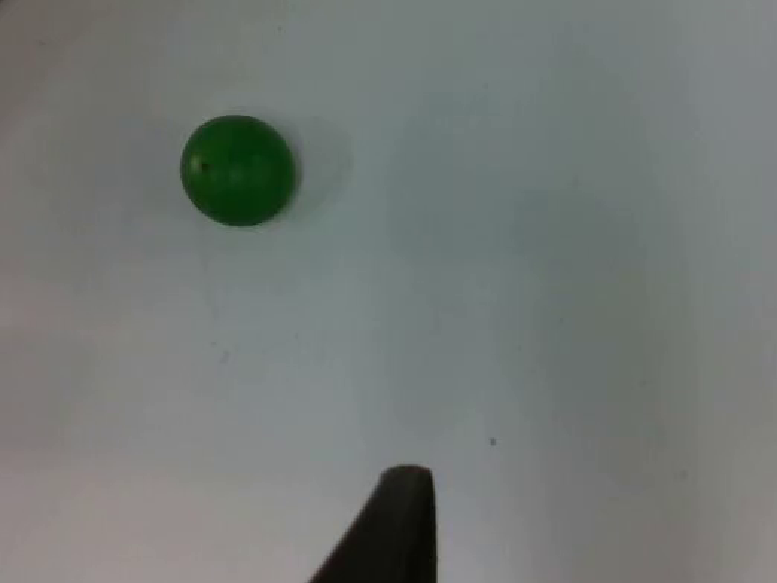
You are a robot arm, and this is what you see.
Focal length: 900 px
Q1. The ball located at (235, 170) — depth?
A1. 35.2 cm

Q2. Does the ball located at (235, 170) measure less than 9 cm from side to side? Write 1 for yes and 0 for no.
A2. 1

